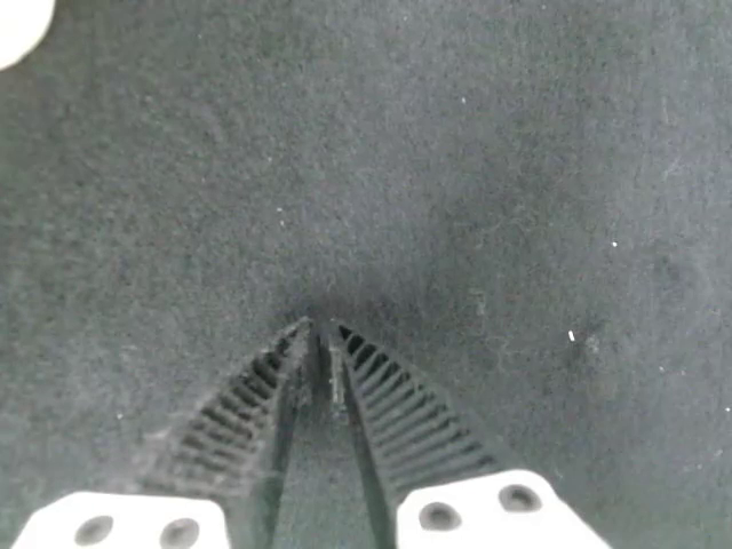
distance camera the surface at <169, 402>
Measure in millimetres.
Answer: Around 128 millimetres
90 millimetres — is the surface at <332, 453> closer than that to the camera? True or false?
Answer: False
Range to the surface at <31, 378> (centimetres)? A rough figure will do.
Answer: Around 12 centimetres
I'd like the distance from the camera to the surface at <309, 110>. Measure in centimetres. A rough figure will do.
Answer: Around 13 centimetres
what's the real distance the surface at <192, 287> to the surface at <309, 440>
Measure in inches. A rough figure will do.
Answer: Around 2 inches
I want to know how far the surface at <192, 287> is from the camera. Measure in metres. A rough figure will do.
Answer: Around 0.13 metres
